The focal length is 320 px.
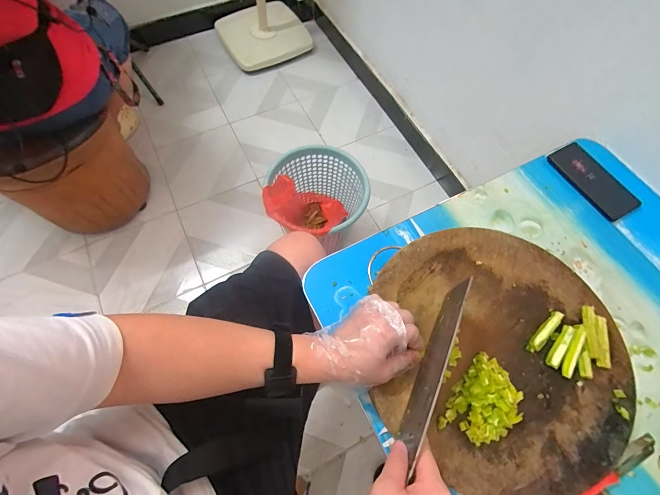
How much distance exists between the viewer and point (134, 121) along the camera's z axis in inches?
47.95

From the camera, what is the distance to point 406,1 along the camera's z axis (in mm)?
1128

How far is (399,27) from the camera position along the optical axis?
112.2 cm

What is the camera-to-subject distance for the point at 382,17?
1202mm

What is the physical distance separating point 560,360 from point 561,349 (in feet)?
0.047

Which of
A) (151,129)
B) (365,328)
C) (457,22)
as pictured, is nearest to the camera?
(365,328)

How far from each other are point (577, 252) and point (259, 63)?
1395mm

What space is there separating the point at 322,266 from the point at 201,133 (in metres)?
1.013

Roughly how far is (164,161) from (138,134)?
147mm

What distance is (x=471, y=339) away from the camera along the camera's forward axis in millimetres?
423

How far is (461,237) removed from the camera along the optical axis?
483 mm

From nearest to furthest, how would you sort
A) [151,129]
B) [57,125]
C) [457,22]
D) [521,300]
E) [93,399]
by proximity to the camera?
[93,399], [521,300], [57,125], [457,22], [151,129]

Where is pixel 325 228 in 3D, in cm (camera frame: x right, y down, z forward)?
(-1.1, -4.6, 76.3)

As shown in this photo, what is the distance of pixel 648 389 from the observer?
0.441 metres

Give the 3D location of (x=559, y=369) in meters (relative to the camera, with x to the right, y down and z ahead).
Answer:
(0.293, 0.155, 0.402)

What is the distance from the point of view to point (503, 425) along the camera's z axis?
1.218 feet

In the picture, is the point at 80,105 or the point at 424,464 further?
the point at 80,105

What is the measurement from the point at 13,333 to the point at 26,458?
10.5 cm

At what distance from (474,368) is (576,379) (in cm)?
12.9

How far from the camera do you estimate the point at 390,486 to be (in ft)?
0.843

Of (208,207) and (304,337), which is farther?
(208,207)

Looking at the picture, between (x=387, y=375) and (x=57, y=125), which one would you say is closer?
(x=387, y=375)

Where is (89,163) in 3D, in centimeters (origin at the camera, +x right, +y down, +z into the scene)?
(-64.1, -22.4, 84.1)
